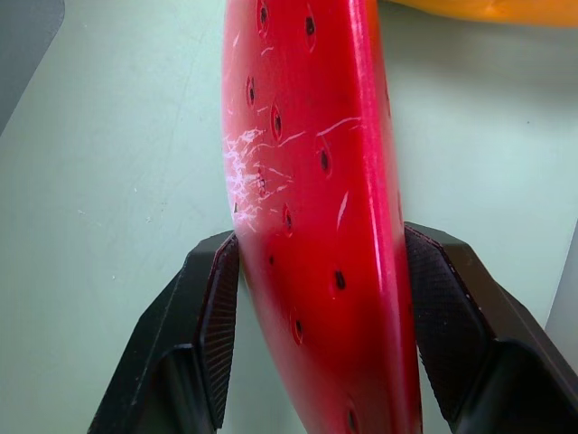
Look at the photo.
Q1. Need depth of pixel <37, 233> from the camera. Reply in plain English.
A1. In this image, the depth of pixel <37, 233> is roughly 107 millimetres.

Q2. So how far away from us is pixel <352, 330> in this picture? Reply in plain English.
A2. The z-distance from the camera to pixel <352, 330> is 64 millimetres.

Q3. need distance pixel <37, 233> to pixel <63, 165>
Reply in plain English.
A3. Pixel <37, 233> and pixel <63, 165> sit about 23 millimetres from each other.

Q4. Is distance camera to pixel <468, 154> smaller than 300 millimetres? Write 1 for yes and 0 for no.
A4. 1

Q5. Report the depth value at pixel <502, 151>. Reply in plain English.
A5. From where the picture was taken, pixel <502, 151> is about 123 millimetres away.

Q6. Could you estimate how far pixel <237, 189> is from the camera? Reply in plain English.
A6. Pixel <237, 189> sits 102 millimetres from the camera.

